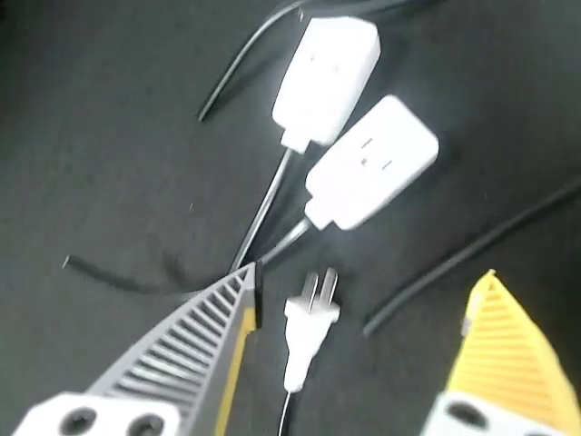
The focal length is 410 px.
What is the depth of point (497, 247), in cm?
16.4
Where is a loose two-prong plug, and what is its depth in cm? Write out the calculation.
Pixel: (308, 326)
Edge pixels: (285, 330), (328, 330)
Size in the image = 328 - 285 = 43 px
Physical size ~ 1.9 cm
Depth = focal length * physical size / size in the image = 410 * 1.9 / 43 = 18.1 cm
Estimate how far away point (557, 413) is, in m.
0.074
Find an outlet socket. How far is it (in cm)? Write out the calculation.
Pixel: (370, 173)
Edge pixels: (310, 221), (418, 120)
Size in the image = sqrt((418 - 310)**2 + (221 - 120)**2) = 148 px
Physical size ~ 5.8 cm
Depth = focal length * physical size / size in the image = 410 * 5.8 / 148 = 16.1 cm
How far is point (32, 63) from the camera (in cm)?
23.4
